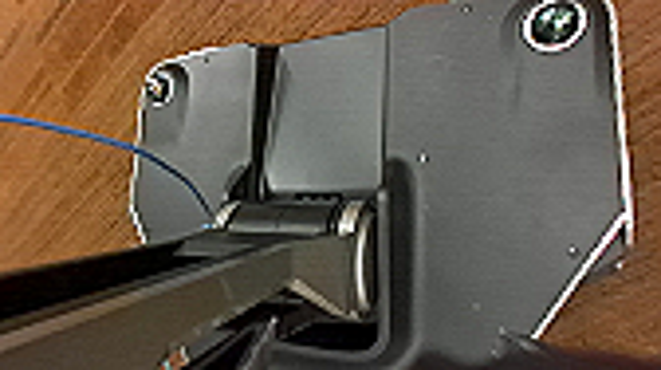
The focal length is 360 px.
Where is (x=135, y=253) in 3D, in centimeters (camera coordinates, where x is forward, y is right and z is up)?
(24.3, -13.3, -4.7)

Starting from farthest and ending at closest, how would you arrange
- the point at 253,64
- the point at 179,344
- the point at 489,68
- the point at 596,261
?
the point at 253,64 > the point at 489,68 > the point at 596,261 > the point at 179,344

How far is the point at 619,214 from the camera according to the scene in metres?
0.33

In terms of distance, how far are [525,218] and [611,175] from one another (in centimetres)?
8.5

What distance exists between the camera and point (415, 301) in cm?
37.2

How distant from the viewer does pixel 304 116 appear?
497 mm

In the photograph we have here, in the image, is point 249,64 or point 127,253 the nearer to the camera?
point 127,253

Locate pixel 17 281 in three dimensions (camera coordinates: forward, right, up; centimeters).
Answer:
(18.7, -16.5, -5.1)

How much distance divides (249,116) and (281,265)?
1.023ft

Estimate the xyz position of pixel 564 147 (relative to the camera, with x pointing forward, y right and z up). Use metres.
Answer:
(0.349, 0.231, 0.037)

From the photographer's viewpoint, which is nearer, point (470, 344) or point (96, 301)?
point (96, 301)

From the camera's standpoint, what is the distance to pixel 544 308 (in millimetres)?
340

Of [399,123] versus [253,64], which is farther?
[253,64]

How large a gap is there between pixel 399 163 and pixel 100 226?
102.7cm

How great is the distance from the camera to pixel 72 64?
1097 millimetres

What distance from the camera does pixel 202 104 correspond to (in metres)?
0.53

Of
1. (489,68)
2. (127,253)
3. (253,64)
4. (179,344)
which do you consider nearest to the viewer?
(179,344)

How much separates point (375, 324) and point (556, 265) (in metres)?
0.19

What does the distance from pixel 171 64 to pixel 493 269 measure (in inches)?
21.23

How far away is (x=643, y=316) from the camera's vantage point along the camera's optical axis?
1.705 ft

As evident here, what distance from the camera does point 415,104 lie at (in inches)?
15.90

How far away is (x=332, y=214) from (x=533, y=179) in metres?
0.20

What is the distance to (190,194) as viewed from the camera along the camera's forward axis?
1.712 ft
